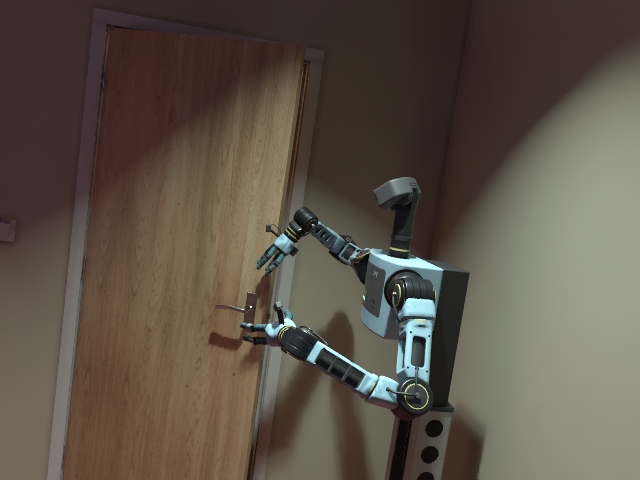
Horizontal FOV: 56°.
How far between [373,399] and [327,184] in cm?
125.2

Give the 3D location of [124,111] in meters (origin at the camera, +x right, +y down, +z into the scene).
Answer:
(-0.754, -0.496, 2.306)

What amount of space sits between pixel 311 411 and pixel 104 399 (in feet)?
2.862

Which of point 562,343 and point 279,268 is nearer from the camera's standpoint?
point 562,343

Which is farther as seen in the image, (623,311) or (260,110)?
(260,110)

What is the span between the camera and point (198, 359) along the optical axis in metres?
2.298

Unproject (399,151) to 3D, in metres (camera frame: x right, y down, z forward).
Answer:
(0.341, -0.380, 2.565)

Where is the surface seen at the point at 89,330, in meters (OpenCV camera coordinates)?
(-0.930, 0.365, 2.412)

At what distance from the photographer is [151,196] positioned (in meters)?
2.302

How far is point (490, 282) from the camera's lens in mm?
2081

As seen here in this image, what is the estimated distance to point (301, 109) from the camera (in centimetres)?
249.0

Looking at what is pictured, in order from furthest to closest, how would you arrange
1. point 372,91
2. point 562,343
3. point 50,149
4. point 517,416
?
point 372,91 → point 50,149 → point 517,416 → point 562,343

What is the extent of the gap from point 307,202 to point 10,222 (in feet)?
3.831

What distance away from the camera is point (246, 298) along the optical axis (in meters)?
2.227

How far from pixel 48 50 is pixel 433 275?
1682 millimetres

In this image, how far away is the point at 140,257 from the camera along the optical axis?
2.331 m

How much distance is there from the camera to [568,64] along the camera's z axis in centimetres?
177.4

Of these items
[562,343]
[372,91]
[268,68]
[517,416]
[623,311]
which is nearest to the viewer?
[623,311]

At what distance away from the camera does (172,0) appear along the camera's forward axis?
7.625ft

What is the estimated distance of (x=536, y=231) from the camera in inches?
72.21

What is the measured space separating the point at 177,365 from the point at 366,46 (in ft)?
4.918

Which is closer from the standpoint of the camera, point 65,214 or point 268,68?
point 268,68

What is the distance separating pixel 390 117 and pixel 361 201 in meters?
0.376
